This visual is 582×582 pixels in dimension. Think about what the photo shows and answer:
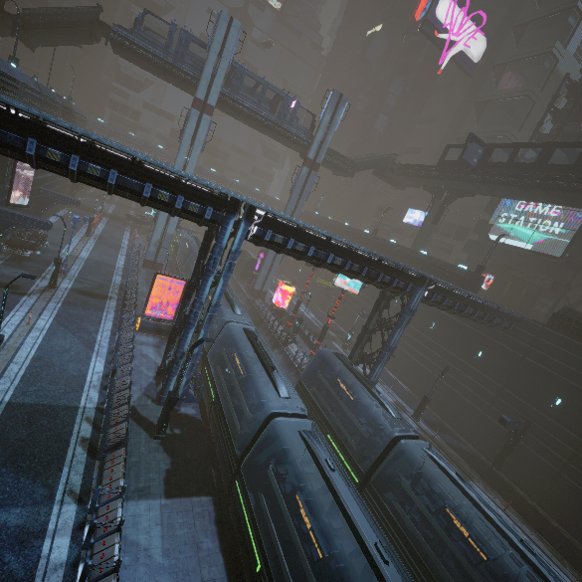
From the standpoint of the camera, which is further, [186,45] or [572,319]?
[186,45]

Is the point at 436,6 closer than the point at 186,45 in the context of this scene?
No

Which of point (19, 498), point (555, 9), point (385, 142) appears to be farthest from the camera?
point (385, 142)

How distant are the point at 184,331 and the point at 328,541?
1087cm

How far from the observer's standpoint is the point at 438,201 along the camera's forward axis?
1662 inches

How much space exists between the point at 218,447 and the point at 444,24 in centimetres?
6793

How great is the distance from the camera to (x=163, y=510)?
12.3 m

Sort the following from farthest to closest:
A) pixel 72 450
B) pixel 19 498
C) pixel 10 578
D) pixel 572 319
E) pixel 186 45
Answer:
1. pixel 186 45
2. pixel 572 319
3. pixel 72 450
4. pixel 19 498
5. pixel 10 578

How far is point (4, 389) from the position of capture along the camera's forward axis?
14255 mm

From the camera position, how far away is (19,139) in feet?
36.2

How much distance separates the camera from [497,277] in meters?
41.0

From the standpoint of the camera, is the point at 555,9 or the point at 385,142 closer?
the point at 555,9

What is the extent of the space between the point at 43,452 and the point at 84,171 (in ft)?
37.1

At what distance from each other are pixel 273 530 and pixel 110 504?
5.87m

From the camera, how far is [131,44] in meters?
29.9

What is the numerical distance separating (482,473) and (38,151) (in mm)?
33696

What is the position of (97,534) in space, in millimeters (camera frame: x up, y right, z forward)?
(-8094, -6422, 10316)

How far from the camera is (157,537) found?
11.3 m

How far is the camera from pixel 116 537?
10153 millimetres

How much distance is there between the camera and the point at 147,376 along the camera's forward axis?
19259 millimetres

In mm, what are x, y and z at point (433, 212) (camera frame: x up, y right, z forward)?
(10305, 18588, 42499)

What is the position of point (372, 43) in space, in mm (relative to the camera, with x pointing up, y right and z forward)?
(60092, 19647, 78269)

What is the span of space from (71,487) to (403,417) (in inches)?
986
